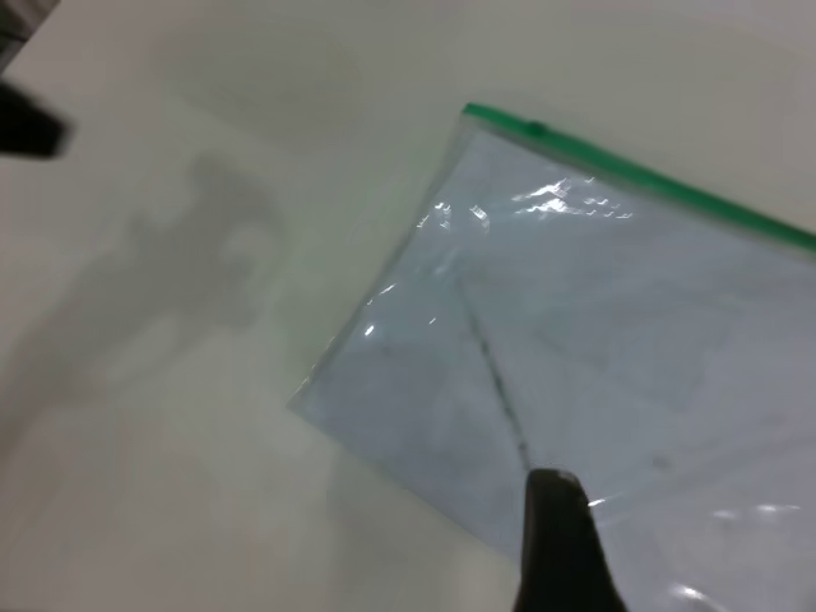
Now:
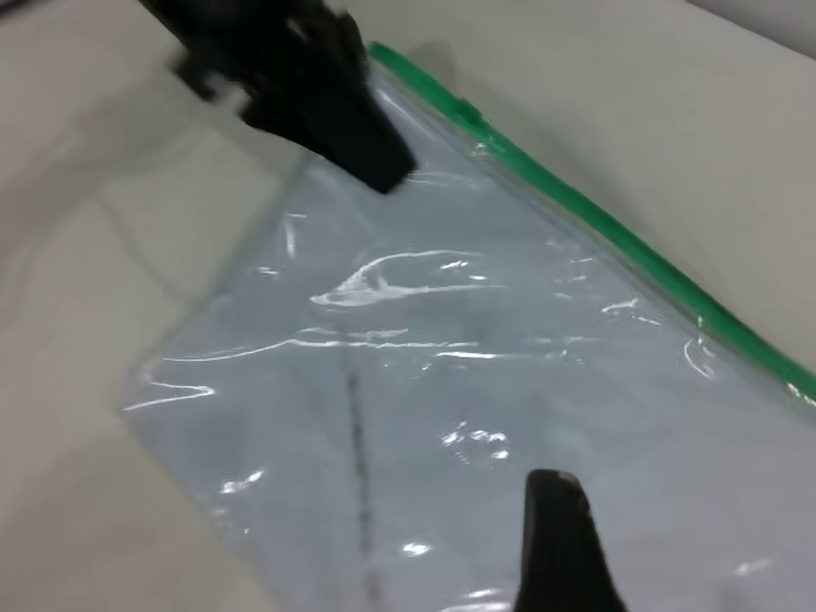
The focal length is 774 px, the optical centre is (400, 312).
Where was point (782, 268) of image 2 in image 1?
out of view
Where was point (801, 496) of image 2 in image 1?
out of view
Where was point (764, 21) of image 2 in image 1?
out of view
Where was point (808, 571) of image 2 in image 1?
out of view
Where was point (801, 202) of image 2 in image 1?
out of view
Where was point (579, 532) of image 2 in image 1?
on the gripper
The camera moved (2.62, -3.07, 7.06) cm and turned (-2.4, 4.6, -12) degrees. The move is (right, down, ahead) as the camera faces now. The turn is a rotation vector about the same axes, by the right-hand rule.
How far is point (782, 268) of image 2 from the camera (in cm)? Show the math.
Same point in image 1: out of view, so can't triangulate
Estimated depth ≈ 36.5 cm
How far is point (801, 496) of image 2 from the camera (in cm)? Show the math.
Same point in image 1: out of view, so can't triangulate
Estimated depth ≈ 32.7 cm
